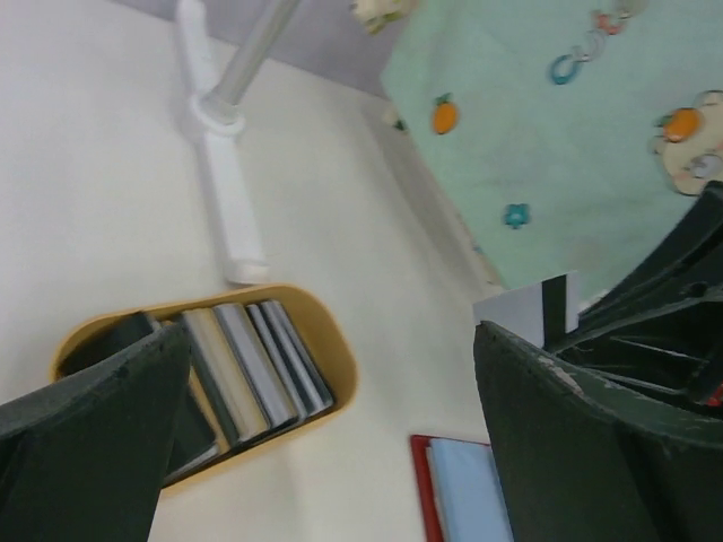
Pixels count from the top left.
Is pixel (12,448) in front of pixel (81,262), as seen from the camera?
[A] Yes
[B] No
[A]
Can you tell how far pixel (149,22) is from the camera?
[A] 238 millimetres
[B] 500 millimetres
[B]
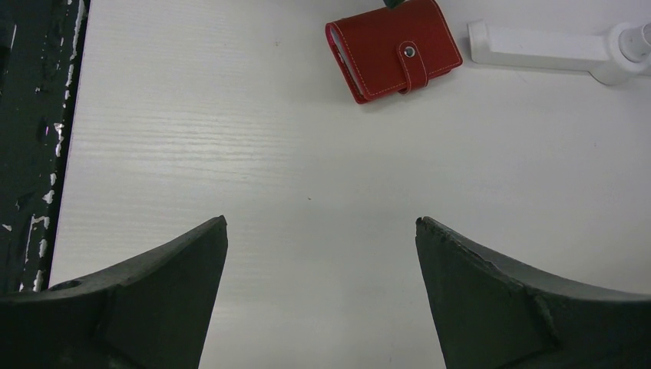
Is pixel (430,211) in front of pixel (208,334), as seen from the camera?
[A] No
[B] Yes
[A]
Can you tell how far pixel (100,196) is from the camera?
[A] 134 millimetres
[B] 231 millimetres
[B]
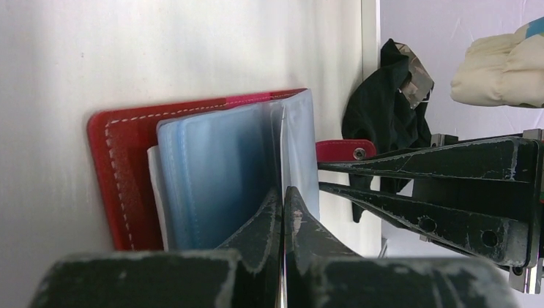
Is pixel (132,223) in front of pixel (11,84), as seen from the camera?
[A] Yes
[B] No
[B]
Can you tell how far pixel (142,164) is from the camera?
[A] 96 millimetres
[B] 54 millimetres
[A]
